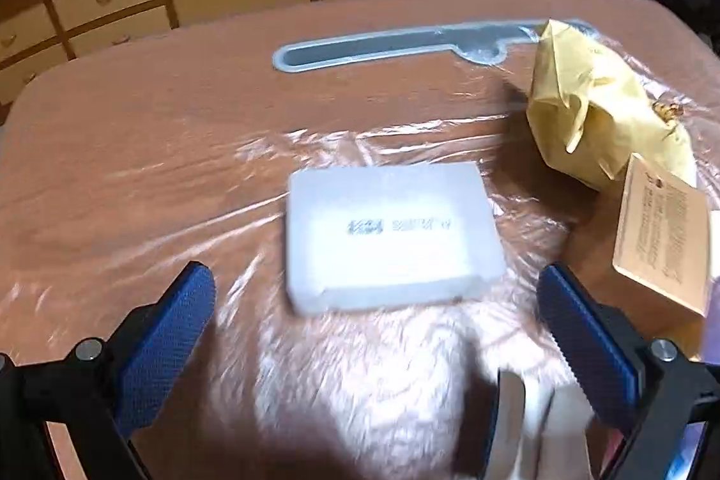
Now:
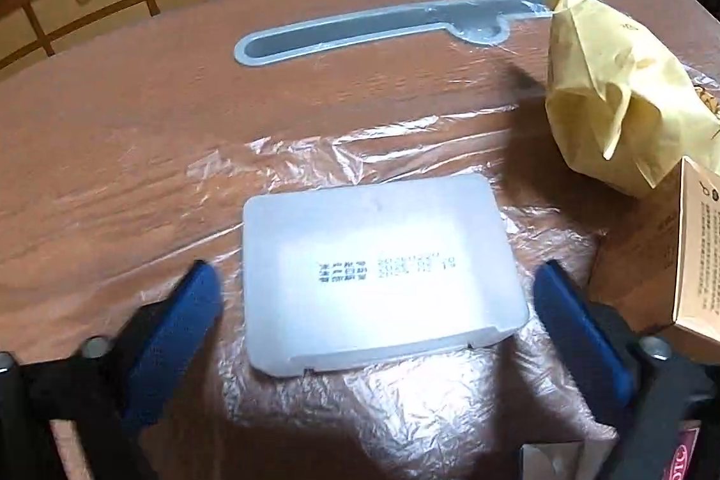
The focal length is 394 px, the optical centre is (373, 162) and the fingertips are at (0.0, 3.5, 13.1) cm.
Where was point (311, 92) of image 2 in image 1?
[339, 96]
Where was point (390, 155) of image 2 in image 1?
[402, 149]
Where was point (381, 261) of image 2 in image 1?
[394, 221]
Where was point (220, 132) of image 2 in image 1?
[262, 124]
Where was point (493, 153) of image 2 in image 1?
[486, 152]
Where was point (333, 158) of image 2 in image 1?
[357, 148]
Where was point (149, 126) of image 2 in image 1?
[198, 117]
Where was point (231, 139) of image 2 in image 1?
[273, 130]
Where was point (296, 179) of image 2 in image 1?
[326, 163]
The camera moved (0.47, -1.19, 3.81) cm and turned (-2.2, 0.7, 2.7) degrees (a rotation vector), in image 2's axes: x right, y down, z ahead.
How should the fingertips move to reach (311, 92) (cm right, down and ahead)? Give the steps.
In image 1: (339, 96)
Lens distortion: too large to triangulate
Estimated depth ≈ 17.8 cm
Right of the camera = (x − centre x) × depth ÷ focal length = (311 − 373) × 17.8 ÷ 394 = -2.8 cm
Down from the camera = (y − centre y) × depth ÷ focal length = (92 − 162) × 17.8 ÷ 394 = -3.2 cm
From the fingertips = (right, down, depth) − fingertips = (-2.8, -3.2, 17.8) − (0.0, 3.5, 13.1) = (-2.8, -6.7, 4.7) cm
Would closing now pinch that exact spot? no
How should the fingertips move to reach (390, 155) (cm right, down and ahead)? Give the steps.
In image 1: (402, 149)
Lens distortion: small
Without the rotation = (402, 149) rotated by (2.2, -0.7, -2.7) degrees = (396, 133)
Parallax in y = 133 − 155 = -22 px
Pixels from centre = 133 − 162 = -29 px
Depth = (focal length × move down − pixels from centre × move ahead) ÷ parallax = (394 × (-1.19) − (-29) × 3.81) ÷ (-22) = (-468.86 − (-110.49)) ÷ (-22) = -358.37 ÷ (-22) = 16.3 cm
Right of the camera = (x − centre x) × depth ÷ focal length = (390 − 373) × 16.3 ÷ 394 = 0.7 cm
Down from the camera = (y − centre y) × depth ÷ focal length = (155 − 162) × 16.3 ÷ 394 = -0.3 cm
From the fingertips = (right, down, depth) − fingertips = (0.7, -0.3, 16.3) − (0.0, 3.5, 13.1) = (0.7, -3.8, 3.2) cm
Would closing now pinch that exact spot? no
